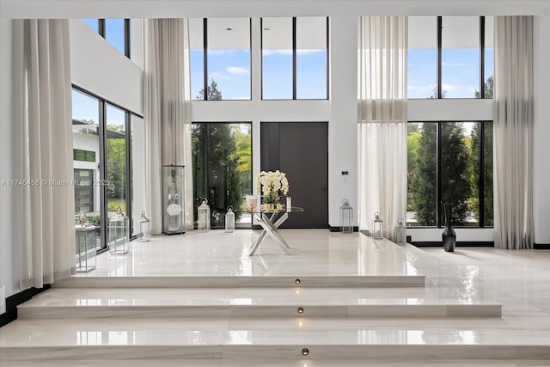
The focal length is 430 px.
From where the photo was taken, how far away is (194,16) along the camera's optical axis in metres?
3.67

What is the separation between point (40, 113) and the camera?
444cm

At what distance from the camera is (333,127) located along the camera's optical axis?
340 inches

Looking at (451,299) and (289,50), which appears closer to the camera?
(451,299)

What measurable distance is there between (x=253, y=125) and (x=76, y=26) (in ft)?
13.9

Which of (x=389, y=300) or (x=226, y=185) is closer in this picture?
(x=389, y=300)

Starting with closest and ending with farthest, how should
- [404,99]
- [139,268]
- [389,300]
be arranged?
1. [389,300]
2. [139,268]
3. [404,99]

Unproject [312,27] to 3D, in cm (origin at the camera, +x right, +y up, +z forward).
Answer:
(81, 335, 917)

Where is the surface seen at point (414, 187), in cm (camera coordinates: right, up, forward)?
(301, -9, 916)

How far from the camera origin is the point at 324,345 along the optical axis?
3459mm

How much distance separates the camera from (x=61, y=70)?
15.6 feet

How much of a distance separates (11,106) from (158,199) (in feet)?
15.0

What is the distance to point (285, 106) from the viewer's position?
30.1ft

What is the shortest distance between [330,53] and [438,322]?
20.2 feet

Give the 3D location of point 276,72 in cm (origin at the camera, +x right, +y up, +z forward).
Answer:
(3, 241, 925)

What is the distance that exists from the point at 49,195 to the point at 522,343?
4672mm

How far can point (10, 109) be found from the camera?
4156mm

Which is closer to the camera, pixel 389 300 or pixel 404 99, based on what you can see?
pixel 389 300

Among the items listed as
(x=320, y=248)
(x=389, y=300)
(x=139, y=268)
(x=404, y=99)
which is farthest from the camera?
(x=404, y=99)

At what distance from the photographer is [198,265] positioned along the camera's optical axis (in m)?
5.45

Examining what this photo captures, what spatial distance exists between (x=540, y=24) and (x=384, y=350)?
806 cm

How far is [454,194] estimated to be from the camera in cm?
920

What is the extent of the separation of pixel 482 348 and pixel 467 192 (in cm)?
637
